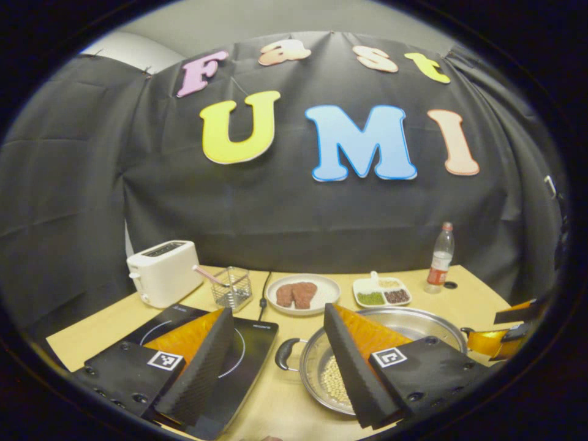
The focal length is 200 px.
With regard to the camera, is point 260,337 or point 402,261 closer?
point 260,337

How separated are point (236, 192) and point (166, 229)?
418mm

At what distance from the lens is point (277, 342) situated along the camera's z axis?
34.7 cm

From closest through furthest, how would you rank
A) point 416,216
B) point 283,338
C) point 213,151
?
1. point 283,338
2. point 416,216
3. point 213,151

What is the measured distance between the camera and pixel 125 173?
73.5 centimetres

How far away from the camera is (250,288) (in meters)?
0.528

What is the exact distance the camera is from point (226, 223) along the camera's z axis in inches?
28.54

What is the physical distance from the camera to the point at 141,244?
79.9 cm

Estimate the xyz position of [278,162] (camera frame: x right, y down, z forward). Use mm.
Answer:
(-50, -235, 662)

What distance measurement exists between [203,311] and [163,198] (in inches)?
25.05

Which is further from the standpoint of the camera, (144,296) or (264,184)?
(264,184)

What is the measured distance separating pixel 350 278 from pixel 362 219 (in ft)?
0.755

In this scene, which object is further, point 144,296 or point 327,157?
point 327,157

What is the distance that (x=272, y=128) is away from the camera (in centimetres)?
64.2

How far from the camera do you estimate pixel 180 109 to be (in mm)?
679

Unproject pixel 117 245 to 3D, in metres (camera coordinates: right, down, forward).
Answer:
(-0.855, 0.135, 0.658)

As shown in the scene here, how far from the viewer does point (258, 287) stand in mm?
603

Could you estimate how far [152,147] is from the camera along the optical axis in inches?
28.02

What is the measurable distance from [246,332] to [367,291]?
1.181 ft

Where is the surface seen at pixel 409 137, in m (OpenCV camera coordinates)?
(0.429, -0.340, 0.563)

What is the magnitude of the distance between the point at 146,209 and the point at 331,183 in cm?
85.7

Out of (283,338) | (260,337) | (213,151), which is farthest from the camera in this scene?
(213,151)

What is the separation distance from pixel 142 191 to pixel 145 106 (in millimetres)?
612
